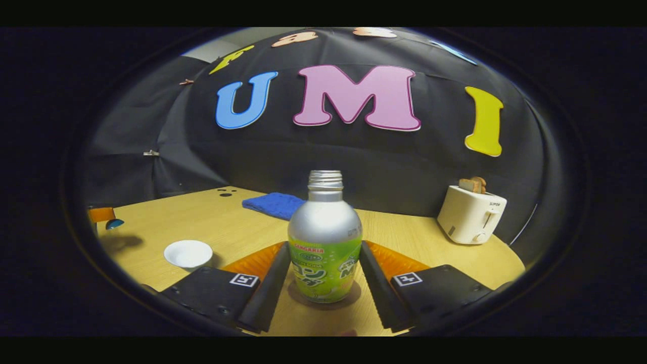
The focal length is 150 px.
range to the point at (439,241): 27.9cm.
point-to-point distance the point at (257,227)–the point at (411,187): 44.7cm.
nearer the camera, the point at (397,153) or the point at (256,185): The point at (397,153).
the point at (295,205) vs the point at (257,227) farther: The point at (295,205).
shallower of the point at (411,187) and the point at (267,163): The point at (411,187).
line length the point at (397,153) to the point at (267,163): 41.1cm.
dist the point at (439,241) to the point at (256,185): 63.4cm.
